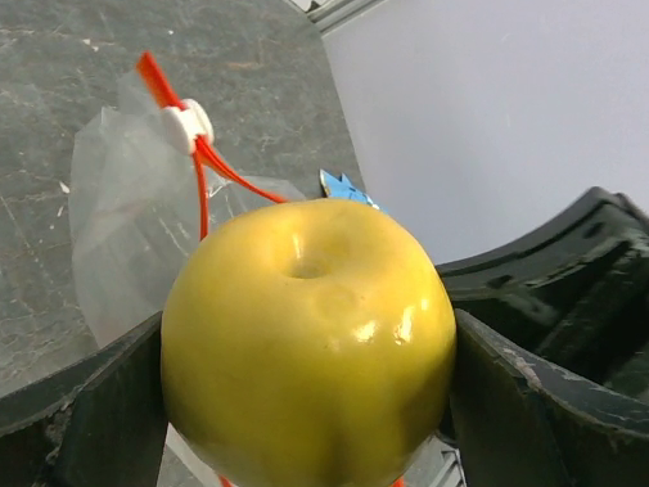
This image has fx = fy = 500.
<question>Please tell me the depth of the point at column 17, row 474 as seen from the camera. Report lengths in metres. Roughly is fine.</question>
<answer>0.07</answer>
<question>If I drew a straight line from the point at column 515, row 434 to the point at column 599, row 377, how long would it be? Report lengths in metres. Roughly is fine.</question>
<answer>0.07</answer>
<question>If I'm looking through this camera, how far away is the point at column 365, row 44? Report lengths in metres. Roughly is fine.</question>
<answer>0.82</answer>
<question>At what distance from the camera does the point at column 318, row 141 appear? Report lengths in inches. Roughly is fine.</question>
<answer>27</answer>
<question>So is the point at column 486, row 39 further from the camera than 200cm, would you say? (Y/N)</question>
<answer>N</answer>
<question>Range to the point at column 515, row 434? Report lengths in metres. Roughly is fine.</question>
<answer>0.10</answer>
